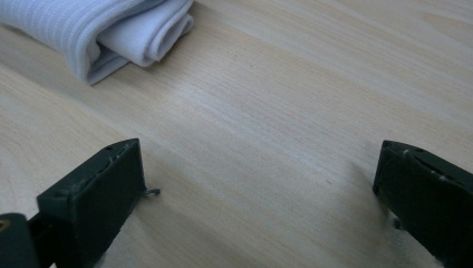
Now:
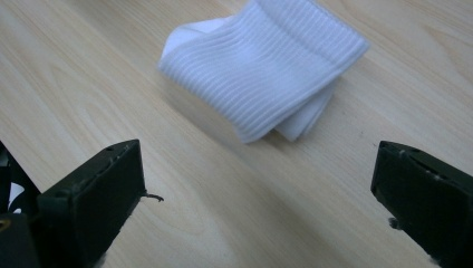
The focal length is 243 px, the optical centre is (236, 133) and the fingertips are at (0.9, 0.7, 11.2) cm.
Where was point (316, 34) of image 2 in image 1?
out of view
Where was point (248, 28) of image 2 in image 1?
out of view
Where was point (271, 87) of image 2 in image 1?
out of view
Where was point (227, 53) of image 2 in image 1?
out of view
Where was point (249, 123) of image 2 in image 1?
[61, 27]
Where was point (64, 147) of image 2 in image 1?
out of view
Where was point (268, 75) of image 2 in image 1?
out of view
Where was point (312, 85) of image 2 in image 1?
out of view
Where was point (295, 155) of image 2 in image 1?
[155, 90]
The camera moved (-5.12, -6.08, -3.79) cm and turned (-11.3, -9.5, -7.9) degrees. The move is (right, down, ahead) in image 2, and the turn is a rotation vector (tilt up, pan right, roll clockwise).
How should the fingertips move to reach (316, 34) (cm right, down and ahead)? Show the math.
In image 1: out of view, so can't triangulate
Depth by eye ≈ 12.8 cm
Right of the camera = (x − centre x) × depth ÷ focal length = (316 − 236) × 12.8 ÷ 243 = 4.2 cm
Down from the camera = (y − centre y) × depth ÷ focal length = (34 − 133) × 12.8 ÷ 243 = -5.2 cm
Offset = (right, down, depth) − fingertips = (4.2, -5.2, 12.8) − (0.9, 0.7, 11.2) = (3.3, -5.9, 1.6) cm
Between the fingers? no
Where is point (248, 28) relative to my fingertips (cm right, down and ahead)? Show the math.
In image 1: out of view, so can't triangulate
Depth by eye ≈ 14.6 cm
Right of the camera = (x − centre x) × depth ÷ focal length = (248 − 236) × 14.6 ÷ 243 = 0.7 cm
Down from the camera = (y − centre y) × depth ÷ focal length = (28 − 133) × 14.6 ÷ 243 = -6.3 cm
Offset = (right, down, depth) − fingertips = (0.7, -6.3, 14.6) − (0.9, 0.7, 11.2) = (-0.2, -7.0, 3.4) cm
Between the fingers? no
